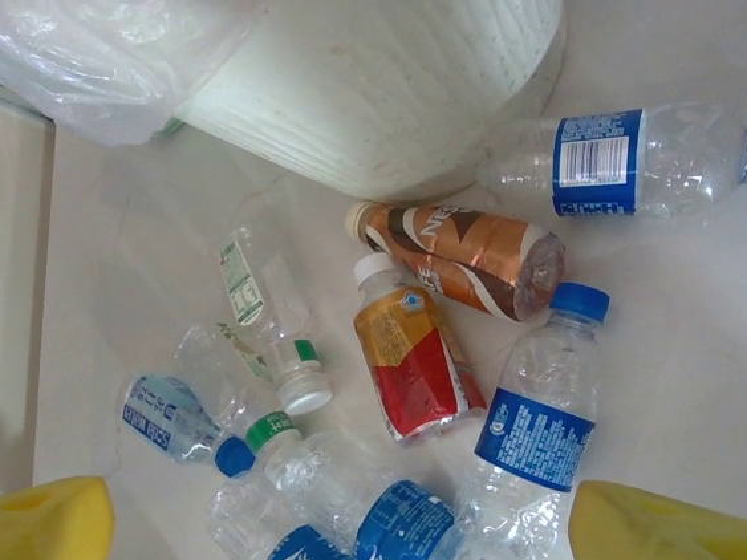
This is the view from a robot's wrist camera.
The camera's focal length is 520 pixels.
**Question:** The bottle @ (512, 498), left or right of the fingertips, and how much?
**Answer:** right by 9.5 cm

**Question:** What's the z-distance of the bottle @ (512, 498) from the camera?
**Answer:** approx. 28.5 cm

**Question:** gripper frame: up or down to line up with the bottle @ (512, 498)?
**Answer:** down

